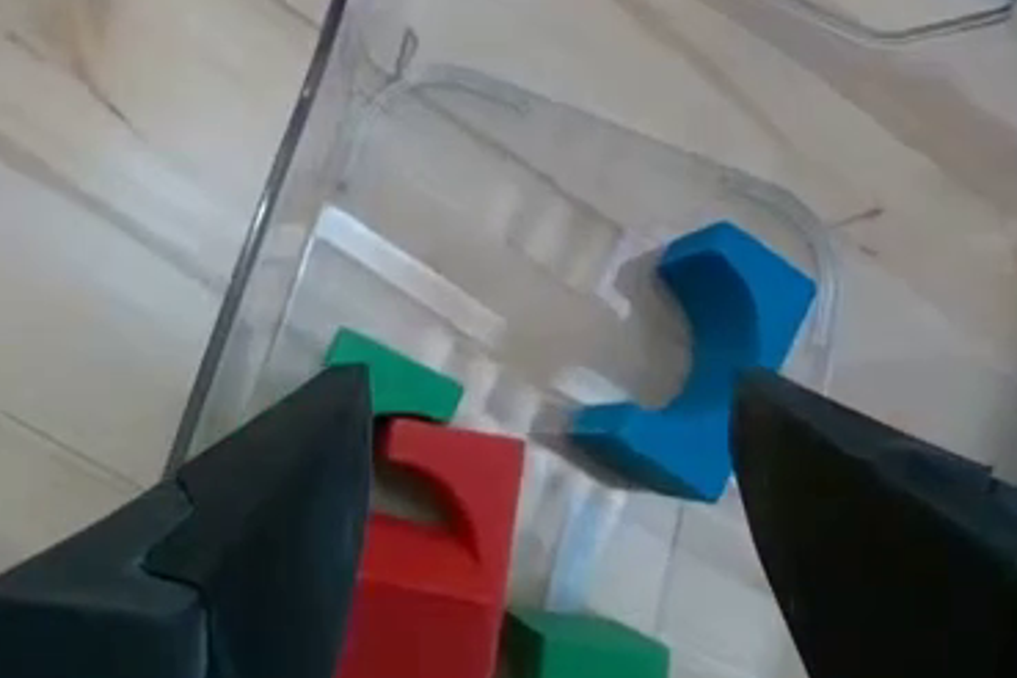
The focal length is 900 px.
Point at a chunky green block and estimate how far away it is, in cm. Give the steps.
Pixel: (417, 392)
Opposite edges: (329, 353), (453, 415)
Size in pixels = sqrt((453 - 329)**2 + (415 - 353)**2) = 139 px
Real size ~ 2.9 cm
Distance from the camera = focal length * real size / size in pixels = 900 * 2.9 / 139 = 18.8 cm
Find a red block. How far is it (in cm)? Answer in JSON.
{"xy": [428, 599], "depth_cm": 16.7}
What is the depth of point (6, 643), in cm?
3.9
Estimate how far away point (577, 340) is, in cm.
23.6
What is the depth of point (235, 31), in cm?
22.7
